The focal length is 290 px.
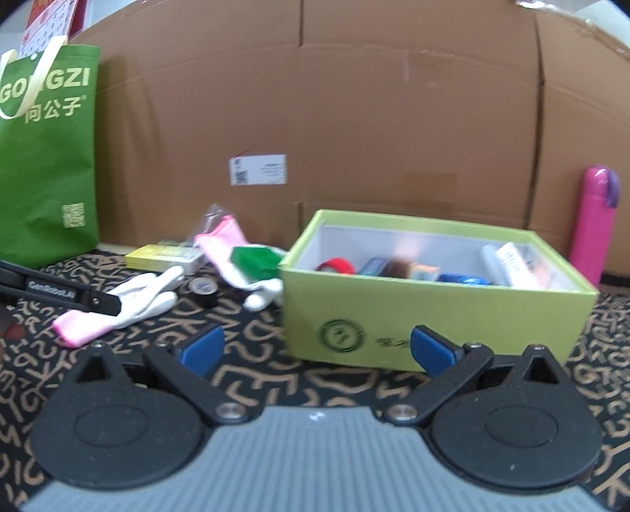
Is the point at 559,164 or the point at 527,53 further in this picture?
the point at 559,164

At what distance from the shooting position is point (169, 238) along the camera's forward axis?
0.45 m

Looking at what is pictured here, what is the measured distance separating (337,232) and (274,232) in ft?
0.35

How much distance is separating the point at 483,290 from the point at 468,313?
0.02 m

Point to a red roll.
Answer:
[337,266]

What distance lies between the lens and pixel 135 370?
0.236 ft

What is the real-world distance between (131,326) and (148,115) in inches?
12.69

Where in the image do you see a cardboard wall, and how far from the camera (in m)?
(354, 118), 0.334 m

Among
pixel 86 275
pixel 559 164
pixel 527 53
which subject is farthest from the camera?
pixel 86 275

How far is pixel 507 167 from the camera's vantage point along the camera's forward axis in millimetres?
323

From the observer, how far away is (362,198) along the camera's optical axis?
0.37 metres

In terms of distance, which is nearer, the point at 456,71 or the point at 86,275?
the point at 456,71

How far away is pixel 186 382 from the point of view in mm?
64

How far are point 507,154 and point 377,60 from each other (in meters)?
0.21

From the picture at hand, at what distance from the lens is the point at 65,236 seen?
36.7 centimetres

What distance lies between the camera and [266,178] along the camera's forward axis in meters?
0.38

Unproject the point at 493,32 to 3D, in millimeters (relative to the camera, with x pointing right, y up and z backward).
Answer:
(234, 294, -247)

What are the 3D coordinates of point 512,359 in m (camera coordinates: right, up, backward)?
(0.063, -0.034, -0.074)

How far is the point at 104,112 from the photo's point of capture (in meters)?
0.37
